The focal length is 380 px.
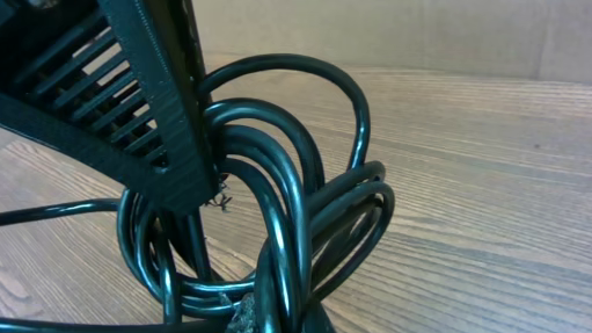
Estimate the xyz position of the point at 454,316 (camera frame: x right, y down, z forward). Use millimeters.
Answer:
(127, 119, 296)

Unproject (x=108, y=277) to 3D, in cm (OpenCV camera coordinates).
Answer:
(-21.6, 12.8, 42.5)

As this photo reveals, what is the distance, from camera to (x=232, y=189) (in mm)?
480

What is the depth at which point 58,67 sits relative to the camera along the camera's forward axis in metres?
0.090

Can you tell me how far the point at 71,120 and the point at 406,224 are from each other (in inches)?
13.02

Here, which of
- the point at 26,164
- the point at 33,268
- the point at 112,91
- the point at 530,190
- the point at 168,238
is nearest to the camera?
the point at 112,91

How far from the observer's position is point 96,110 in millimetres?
95

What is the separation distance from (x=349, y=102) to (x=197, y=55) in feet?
1.514

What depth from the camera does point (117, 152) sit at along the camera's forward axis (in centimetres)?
9.7

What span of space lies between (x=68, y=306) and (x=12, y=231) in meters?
0.224

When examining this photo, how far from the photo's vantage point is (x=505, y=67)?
49.3 centimetres

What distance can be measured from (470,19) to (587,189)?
0.252 meters

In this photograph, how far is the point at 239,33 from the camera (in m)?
0.745

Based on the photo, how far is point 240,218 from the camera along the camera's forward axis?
0.439 meters

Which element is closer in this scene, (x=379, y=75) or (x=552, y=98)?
(x=552, y=98)

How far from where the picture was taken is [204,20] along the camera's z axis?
783mm

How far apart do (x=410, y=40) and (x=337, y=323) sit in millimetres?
410

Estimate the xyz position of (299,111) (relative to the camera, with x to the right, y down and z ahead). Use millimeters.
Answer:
(5, -82, 571)

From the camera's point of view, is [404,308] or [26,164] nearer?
[404,308]

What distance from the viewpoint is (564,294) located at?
0.286 metres

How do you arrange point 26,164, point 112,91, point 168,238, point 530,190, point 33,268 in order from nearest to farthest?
point 112,91, point 168,238, point 530,190, point 33,268, point 26,164

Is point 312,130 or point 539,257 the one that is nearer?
point 539,257

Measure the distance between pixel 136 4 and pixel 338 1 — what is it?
548mm
